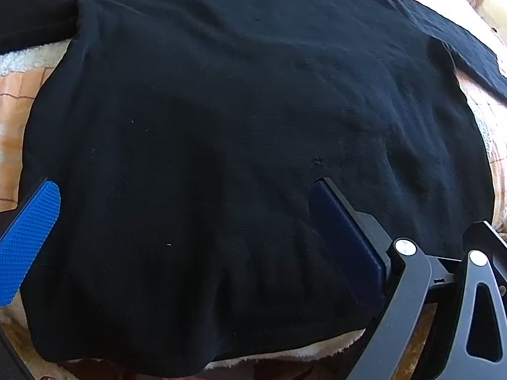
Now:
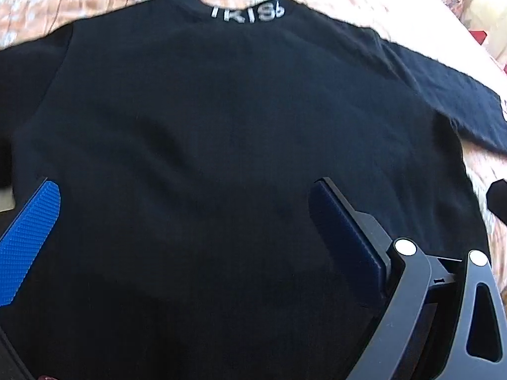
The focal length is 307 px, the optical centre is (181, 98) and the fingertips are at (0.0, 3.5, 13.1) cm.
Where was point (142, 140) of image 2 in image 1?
[186, 10]
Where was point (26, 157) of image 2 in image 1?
[87, 14]
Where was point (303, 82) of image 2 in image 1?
out of view
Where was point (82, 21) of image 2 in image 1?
out of view
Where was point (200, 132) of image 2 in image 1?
[232, 10]
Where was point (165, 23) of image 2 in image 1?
out of view
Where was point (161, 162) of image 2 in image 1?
[201, 23]
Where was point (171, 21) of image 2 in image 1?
out of view
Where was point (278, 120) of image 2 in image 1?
[294, 13]
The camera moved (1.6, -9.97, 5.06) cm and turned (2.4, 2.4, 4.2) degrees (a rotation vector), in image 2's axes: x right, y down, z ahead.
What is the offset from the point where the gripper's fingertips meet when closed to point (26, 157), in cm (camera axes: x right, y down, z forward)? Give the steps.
In image 1: (87, 14)
Lens distortion: too large to triangulate
Estimated depth ≈ 18.7 cm
Right of the camera ≈ -10.6 cm
Down from the camera ≈ 4.0 cm
From the fingertips = (right, down, depth) − fingertips = (-10.6, 4.0, 18.7) − (0.0, 3.5, 13.1) = (-10.6, 0.5, 5.6) cm
Between the fingers? no
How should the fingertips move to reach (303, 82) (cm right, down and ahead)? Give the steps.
In image 1: out of view, so can't triangulate
Estimated depth ≈ 27.3 cm
Right of the camera ≈ 11.5 cm
Down from the camera ≈ -1.5 cm
From the fingertips = (right, down, depth) − fingertips = (11.5, -1.5, 27.3) − (0.0, 3.5, 13.1) = (11.5, -5.0, 14.2) cm
Between the fingers? no
